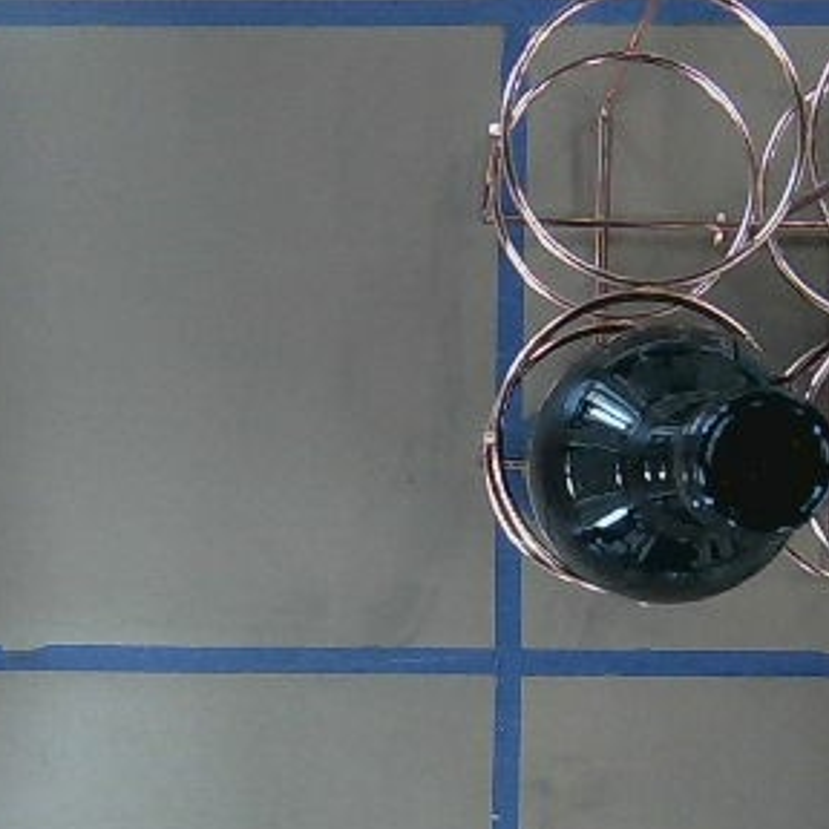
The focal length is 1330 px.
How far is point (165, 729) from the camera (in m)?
0.502
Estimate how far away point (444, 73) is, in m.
0.488
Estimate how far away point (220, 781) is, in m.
0.502
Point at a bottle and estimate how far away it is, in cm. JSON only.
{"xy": [680, 467], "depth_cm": 25.0}
